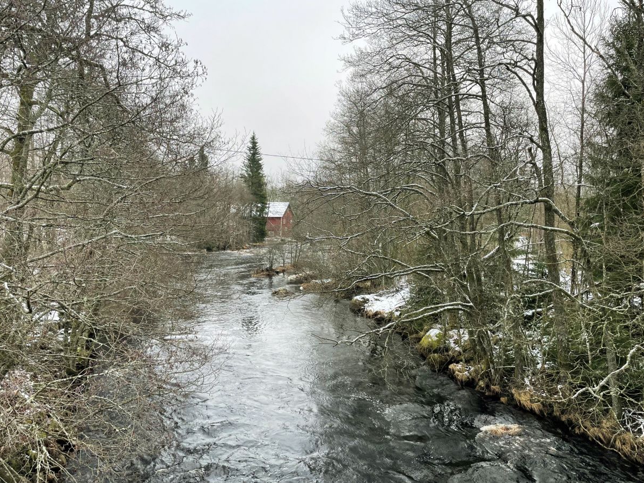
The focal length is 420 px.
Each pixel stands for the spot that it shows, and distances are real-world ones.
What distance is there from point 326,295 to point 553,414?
271 inches

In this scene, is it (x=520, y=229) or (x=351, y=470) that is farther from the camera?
(x=520, y=229)

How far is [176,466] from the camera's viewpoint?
23.5ft

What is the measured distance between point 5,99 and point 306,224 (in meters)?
15.2

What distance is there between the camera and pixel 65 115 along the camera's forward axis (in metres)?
7.07

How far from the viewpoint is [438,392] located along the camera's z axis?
1012 cm

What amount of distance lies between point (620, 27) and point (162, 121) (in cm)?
888

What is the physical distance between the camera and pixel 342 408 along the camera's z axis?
9.38 meters

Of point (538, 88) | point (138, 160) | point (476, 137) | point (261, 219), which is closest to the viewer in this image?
point (138, 160)

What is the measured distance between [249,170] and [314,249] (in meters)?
27.7

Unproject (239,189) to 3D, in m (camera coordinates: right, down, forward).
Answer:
(-8.68, -5.45, 44.34)

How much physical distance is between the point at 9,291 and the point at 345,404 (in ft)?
23.5

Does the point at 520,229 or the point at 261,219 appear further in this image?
the point at 261,219

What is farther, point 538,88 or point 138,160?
point 538,88

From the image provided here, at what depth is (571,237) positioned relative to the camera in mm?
8590

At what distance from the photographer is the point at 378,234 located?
1110 cm

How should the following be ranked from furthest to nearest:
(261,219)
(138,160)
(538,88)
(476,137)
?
(261,219) > (476,137) > (538,88) > (138,160)

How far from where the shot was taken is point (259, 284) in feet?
80.2

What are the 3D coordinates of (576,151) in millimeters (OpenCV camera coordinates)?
(5920, -2094, 9844)

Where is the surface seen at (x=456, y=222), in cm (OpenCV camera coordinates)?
(342, -48, 1072)

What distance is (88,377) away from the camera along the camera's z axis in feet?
17.6

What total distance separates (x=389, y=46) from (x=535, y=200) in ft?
20.0

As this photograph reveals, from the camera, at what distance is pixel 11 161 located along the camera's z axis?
26.1 feet
